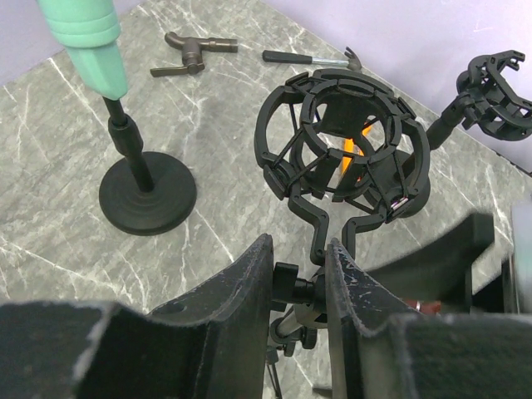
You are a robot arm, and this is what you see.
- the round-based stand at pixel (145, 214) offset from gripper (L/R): left: 7.7 inches
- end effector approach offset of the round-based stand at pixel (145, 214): 6.6 inches
